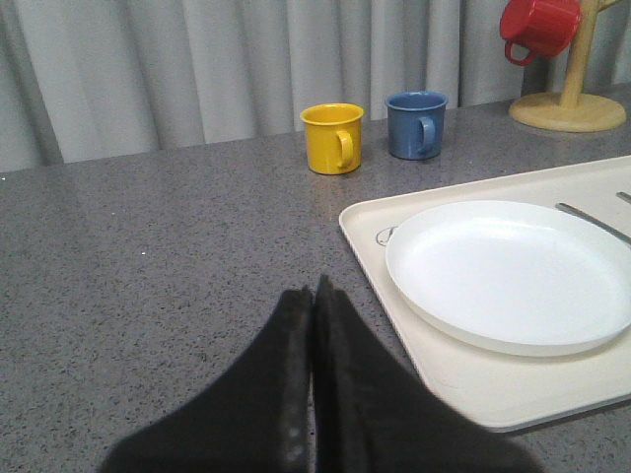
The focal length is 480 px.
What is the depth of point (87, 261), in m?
0.463
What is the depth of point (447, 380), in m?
0.307
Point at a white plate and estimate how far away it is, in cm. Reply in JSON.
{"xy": [516, 278], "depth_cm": 38.9}
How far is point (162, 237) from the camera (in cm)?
49.2
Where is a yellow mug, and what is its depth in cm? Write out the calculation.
Location: (329, 157)
Edges: (306, 138), (360, 138)
Apparent size = 360 - 306 = 54 px
True size ≈ 6.6 cm
Distance from the camera = focal length · true size / apparent size = 480 · 6.6 / 54 = 58.7 cm
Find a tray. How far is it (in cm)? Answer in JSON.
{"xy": [507, 393], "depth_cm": 29.6}
